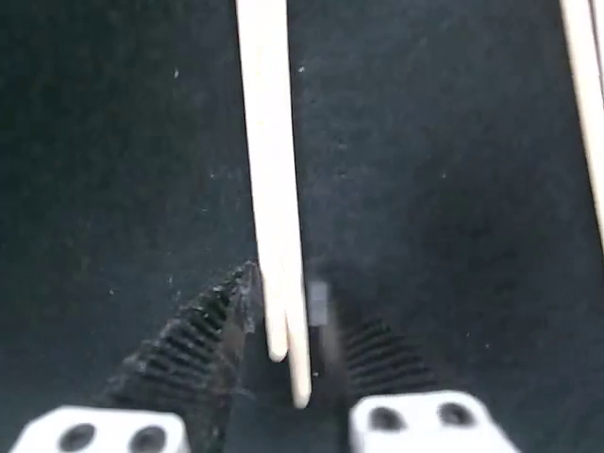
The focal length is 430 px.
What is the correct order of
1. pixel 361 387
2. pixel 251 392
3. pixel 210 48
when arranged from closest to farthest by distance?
1. pixel 361 387
2. pixel 210 48
3. pixel 251 392

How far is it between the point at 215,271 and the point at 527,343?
0.11 metres

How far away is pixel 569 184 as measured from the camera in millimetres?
132

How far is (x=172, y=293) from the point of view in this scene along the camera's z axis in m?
0.13

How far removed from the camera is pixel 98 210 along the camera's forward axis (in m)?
0.12

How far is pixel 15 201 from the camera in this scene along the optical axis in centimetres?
11.6

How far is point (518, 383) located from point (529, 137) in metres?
0.09

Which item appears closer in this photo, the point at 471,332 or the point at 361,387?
the point at 361,387

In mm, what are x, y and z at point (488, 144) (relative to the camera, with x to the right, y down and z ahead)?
(56, -22, 126)

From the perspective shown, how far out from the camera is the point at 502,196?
0.13 metres

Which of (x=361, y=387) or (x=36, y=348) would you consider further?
(x=36, y=348)

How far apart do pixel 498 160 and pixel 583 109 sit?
0.090ft

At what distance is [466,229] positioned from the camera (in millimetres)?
133

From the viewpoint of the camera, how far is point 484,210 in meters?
0.13

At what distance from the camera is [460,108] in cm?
12.2

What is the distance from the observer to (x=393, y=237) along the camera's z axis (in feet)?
0.43

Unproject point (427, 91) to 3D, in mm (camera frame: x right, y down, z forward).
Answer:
(36, -36, 120)

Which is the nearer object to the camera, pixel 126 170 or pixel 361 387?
pixel 361 387

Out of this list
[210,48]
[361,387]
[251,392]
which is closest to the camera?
[361,387]

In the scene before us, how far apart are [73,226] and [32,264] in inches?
0.65

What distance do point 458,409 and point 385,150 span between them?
7.1 cm

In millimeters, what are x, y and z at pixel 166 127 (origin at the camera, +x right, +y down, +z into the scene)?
(-35, -25, 114)
